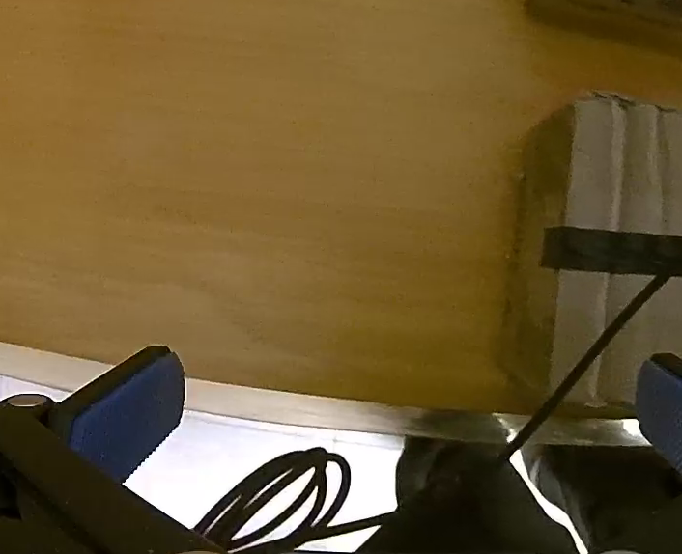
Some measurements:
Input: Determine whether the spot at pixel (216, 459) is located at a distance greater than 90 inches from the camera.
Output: no
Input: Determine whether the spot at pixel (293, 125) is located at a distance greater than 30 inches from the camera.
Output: no
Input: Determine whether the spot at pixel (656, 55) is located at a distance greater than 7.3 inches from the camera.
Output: yes
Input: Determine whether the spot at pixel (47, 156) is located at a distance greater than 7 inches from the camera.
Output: yes
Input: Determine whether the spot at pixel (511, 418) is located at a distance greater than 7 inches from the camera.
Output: yes
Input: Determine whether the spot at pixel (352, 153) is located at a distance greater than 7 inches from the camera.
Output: yes
